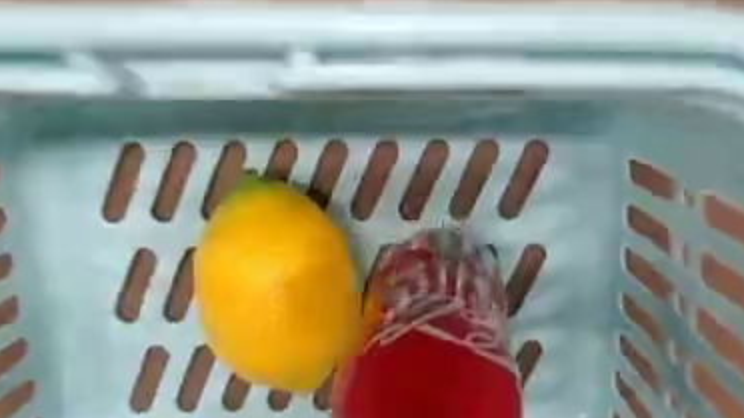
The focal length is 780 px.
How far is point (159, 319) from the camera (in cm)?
35.5
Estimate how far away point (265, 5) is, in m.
0.15
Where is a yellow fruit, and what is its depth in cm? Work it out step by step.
Position in the image: (275, 281)
Edges: (278, 181), (278, 389)
Span in the image = 389 − 181 = 208 px
Actual span ≈ 8.4 cm
Depth = focal length × actual span / span in the image = 780 × 8.4 / 208 = 31.5 cm
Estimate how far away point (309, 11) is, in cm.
15.2
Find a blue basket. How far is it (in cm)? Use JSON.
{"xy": [421, 31], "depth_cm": 15.3}
